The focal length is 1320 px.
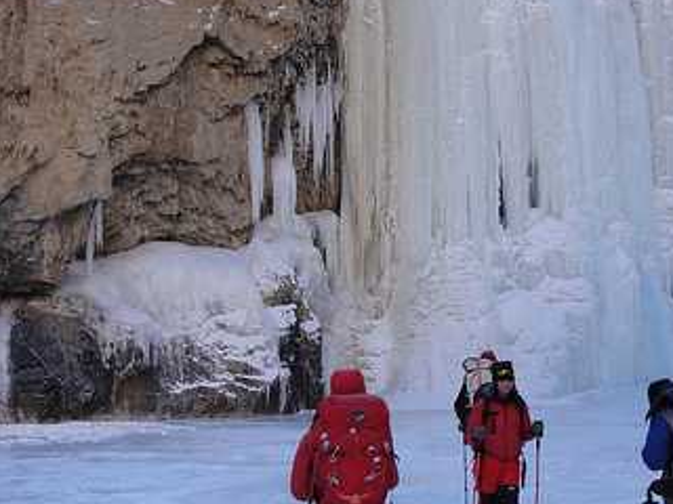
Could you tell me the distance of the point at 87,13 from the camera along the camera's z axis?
769 inches

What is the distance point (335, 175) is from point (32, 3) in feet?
18.7

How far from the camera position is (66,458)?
13751 mm

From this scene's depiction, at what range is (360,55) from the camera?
22.0 m

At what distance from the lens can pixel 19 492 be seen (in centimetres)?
1108

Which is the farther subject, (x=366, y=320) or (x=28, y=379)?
(x=366, y=320)

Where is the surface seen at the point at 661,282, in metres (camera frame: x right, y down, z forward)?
(5.97, 0.56, 23.98)

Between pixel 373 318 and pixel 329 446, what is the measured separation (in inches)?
683

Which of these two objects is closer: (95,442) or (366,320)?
(95,442)

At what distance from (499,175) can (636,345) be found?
3.95 metres

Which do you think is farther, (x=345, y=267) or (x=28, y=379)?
(x=345, y=267)

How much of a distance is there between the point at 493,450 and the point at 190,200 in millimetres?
13442

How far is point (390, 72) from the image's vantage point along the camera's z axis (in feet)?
74.0

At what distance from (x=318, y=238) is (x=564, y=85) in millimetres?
5519

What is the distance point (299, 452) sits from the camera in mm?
5046

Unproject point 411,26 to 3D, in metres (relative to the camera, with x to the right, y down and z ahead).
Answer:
(1.30, -3.92, 22.84)

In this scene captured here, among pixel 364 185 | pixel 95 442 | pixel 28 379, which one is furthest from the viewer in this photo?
pixel 364 185

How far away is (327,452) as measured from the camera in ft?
16.1

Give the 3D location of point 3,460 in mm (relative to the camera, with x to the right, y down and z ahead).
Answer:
(-3366, 2117, 13513)

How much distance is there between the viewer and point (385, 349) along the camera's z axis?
72.9ft

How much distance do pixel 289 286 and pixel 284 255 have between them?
648 mm

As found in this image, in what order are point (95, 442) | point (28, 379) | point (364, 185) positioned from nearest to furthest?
point (95, 442) → point (28, 379) → point (364, 185)

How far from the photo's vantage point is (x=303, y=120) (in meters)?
21.7
